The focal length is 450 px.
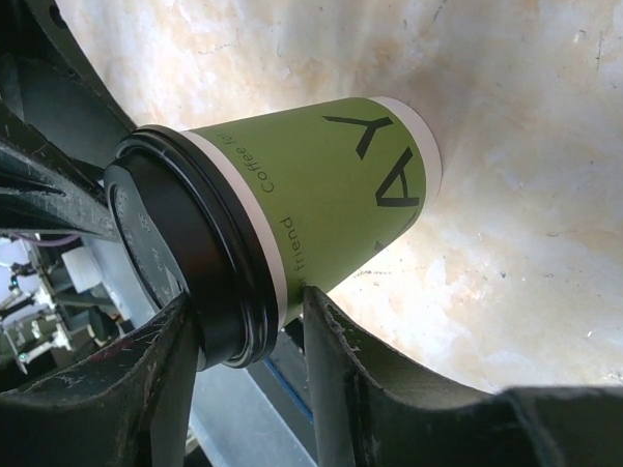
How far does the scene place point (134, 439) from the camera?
6.6 cm

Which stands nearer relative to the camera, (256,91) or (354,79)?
(354,79)

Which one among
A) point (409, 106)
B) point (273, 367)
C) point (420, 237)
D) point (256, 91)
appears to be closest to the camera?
point (409, 106)

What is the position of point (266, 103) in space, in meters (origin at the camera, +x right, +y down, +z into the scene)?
(-0.027, -0.079, 0.269)

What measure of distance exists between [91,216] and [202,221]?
0.251 feet

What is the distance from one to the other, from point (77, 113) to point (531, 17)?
0.175m

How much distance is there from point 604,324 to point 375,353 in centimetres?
12.1

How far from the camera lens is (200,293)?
0.402ft

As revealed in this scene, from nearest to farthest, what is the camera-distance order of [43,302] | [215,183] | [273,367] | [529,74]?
[215,183], [529,74], [273,367], [43,302]

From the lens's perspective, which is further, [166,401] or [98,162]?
[98,162]

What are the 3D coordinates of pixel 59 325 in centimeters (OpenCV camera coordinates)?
(-190.5, 69.9, 319.6)

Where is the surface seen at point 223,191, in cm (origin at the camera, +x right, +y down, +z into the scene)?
(-2.5, -1.2, 12.6)

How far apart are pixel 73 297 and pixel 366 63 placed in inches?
140.62

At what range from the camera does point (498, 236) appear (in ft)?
0.620

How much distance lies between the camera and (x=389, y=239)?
0.182 meters

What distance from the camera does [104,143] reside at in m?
0.194

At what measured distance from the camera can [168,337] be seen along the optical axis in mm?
98

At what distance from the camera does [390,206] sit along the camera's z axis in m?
0.172

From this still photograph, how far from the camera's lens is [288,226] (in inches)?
5.37

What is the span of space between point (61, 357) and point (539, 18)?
4.266 metres

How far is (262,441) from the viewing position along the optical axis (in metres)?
0.518
